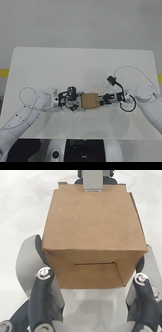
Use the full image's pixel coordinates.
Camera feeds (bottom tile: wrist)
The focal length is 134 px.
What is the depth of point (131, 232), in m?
0.115
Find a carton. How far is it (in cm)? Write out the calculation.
Pixel: (91, 227)
Edge pixels: (42, 236), (144, 236)
Apparent size = 144 - 42 = 102 px
Physical size ≈ 8.4 cm
Distance = focal length · physical size / apparent size = 134 · 8.4 / 102 = 11.0 cm
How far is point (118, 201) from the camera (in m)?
0.139
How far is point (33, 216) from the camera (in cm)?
22.2
